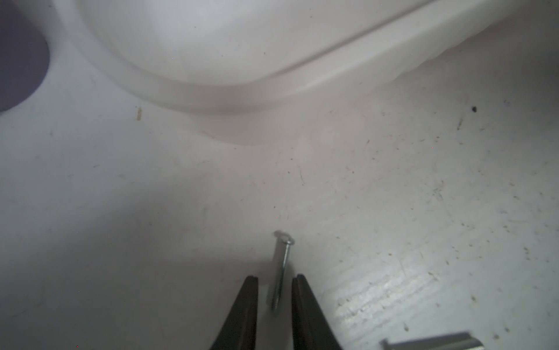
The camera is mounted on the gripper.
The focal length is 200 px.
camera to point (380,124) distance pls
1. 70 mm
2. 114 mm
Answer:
2
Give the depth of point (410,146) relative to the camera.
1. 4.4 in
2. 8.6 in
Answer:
1
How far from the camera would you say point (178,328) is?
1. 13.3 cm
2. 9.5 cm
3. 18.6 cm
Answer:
2
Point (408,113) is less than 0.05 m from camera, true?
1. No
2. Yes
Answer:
1
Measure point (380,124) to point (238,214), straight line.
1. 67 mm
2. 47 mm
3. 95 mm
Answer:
3
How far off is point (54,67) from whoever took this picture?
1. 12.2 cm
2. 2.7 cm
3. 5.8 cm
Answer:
1
